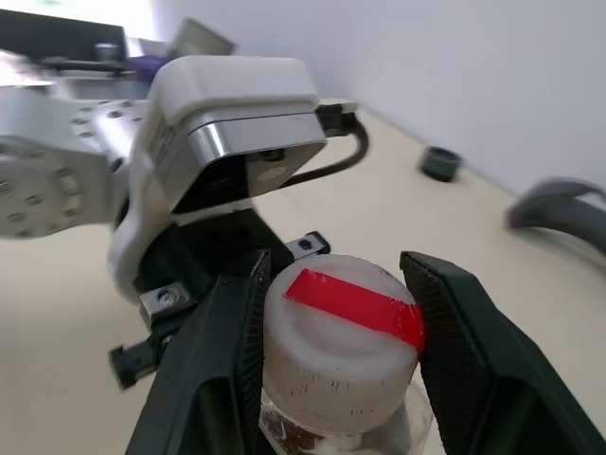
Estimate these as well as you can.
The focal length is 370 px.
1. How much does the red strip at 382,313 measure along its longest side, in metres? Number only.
0.031
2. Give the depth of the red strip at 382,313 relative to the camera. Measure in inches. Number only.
3.2
